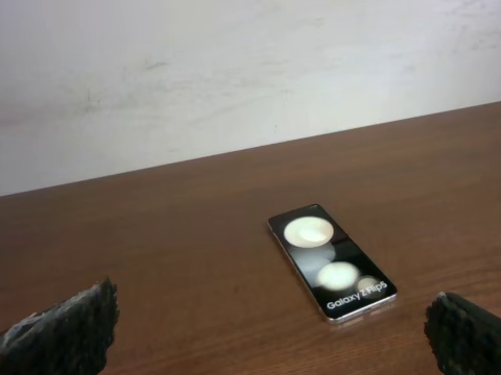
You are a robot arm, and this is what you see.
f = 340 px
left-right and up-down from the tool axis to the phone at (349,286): right by 65 millimeters / down by 146 millimeters
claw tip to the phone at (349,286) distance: 233 millimeters
